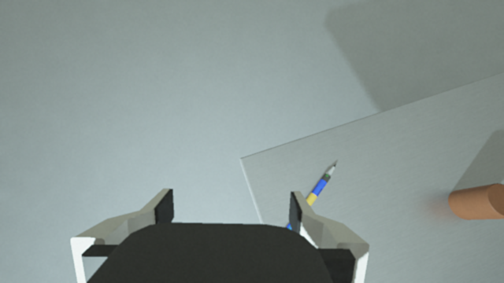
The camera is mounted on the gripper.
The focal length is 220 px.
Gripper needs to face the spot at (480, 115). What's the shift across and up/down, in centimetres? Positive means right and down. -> +37.3, -2.8
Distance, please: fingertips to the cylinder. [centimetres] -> 30.5
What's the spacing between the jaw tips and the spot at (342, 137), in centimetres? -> 25.0
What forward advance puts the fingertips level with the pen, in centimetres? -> 15.0
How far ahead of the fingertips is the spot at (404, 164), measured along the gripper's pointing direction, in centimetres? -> 17.9
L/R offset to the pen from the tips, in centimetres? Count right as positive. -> +10.1
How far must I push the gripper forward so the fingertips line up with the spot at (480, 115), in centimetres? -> 22.3
